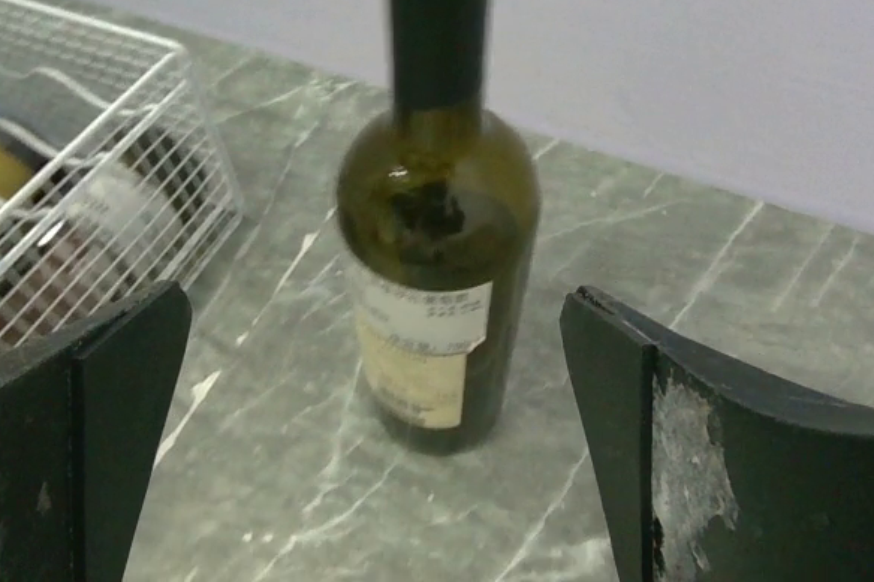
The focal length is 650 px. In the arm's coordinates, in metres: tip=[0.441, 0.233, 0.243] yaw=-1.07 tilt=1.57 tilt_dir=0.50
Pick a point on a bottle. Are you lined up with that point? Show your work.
Bottle: pixel (437, 199)
Where the gripper would land, going straight down: (405, 552)
Error right in the image ≈ 0.017 m
Error up in the image ≈ 0.056 m
Image right, in the arm's axes = (cos(yaw), sin(yaw)) = (cos(-1.07), sin(-1.07)) = (0.480, -0.877)
Image up, in the arm's axes = (-sin(yaw), cos(yaw)) = (0.877, 0.480)
Move = error right × image right + error up × image up = 0.017 × (0.480, -0.877) + 0.056 × (0.877, 0.480) = (0.057, 0.012) m
Target = tip + move = (0.441, 0.233) + (0.057, 0.012) = (0.498, 0.245) m
Length of the move = √(0.057² + 0.012²) = 0.058 m
Lined up (within 0.02 m)? 0.058 ≥ 0.02, so no
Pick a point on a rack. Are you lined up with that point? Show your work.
Rack: pixel (115, 223)
Where the gripper would land, going straight down: (405, 552)
Error right in the image ≈ -0.165 m
Error up in the image ≈ 0.159 m
Image right, in the arm's axes = (cos(yaw), sin(yaw)) = (cos(-1.07), sin(-1.07)) = (0.480, -0.877)
Image up, in the arm's axes = (-sin(yaw), cos(yaw)) = (0.877, 0.480)
Move = error right × image right + error up × image up = -0.165 × (0.480, -0.877) + 0.159 × (0.877, 0.480) = (0.060, 0.221) m
Target = tip + move = (0.441, 0.233) + (0.060, 0.221) = (0.501, 0.454) m
Length of the move = √(0.060² + 0.221²) = 0.229 m
Lined up (within 0.02 m)? 0.229 ≥ 0.02, so no
